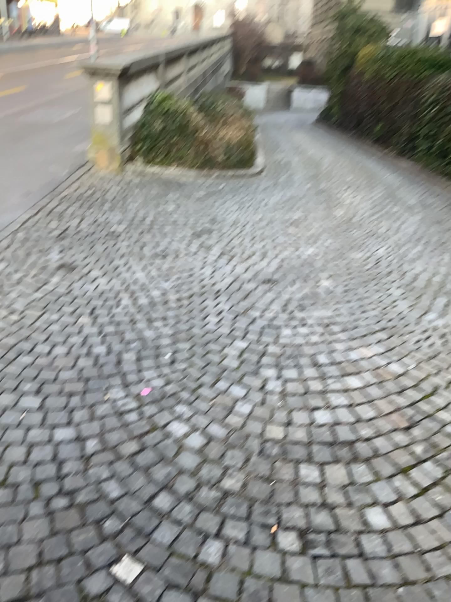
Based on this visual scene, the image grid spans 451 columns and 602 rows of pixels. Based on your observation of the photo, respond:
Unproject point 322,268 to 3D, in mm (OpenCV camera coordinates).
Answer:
(695, -188, 3572)

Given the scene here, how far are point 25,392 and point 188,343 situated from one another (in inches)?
32.2

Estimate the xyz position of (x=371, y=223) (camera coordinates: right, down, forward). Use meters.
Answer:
(1.34, -0.65, 4.55)

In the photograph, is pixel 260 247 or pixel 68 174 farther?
pixel 68 174

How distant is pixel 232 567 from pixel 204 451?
0.50 meters

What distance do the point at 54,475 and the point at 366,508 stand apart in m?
1.14

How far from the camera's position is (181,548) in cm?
160

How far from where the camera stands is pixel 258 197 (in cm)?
486

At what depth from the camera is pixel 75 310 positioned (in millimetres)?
2834

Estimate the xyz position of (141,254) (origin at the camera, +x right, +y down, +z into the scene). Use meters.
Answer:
(-0.59, -0.29, 3.55)

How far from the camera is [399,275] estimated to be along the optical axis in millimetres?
3557

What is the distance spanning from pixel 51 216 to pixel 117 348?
1.91 meters

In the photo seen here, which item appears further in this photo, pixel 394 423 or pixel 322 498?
pixel 394 423

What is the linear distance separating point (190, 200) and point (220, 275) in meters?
1.46

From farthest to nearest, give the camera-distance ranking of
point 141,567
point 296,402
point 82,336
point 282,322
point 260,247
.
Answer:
1. point 260,247
2. point 282,322
3. point 82,336
4. point 296,402
5. point 141,567

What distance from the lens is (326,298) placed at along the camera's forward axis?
3.14 meters

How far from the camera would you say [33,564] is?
60.5 inches

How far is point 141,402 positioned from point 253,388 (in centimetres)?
52

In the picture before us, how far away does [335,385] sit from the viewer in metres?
2.37

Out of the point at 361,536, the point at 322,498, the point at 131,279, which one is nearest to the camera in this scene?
the point at 361,536

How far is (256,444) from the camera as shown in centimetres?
203

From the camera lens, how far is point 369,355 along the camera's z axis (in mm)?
2594

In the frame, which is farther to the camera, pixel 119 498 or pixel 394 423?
pixel 394 423
